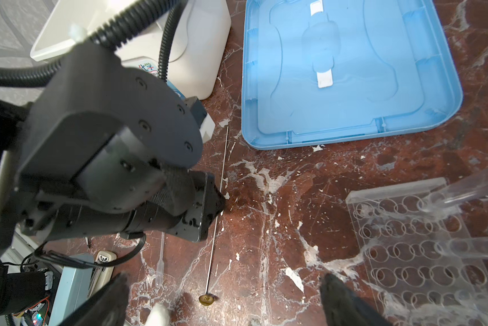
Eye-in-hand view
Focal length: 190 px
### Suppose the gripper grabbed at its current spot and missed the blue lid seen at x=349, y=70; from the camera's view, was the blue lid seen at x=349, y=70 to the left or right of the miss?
right

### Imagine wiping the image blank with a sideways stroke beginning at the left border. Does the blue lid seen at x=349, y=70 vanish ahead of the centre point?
no

